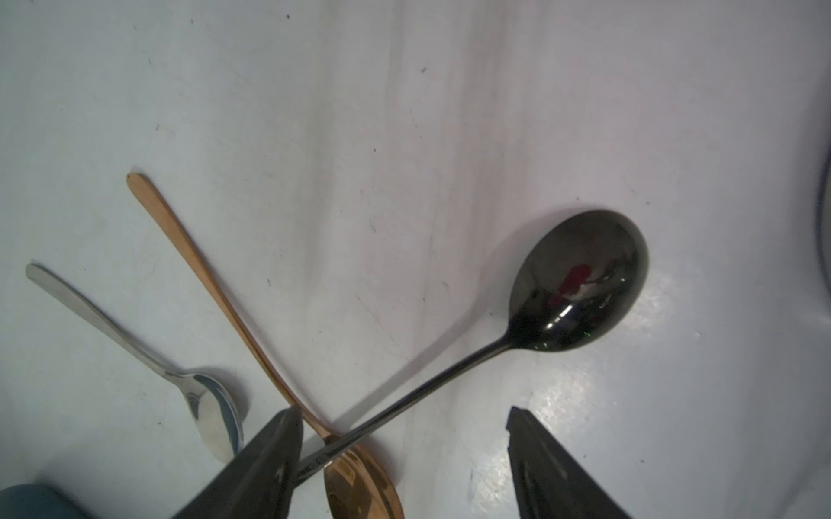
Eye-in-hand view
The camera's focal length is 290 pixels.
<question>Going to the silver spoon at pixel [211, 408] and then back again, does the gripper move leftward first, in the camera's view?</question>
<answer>Yes.</answer>
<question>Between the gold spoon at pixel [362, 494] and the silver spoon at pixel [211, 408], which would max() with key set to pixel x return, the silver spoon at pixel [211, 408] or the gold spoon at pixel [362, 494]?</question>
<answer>The gold spoon.</answer>
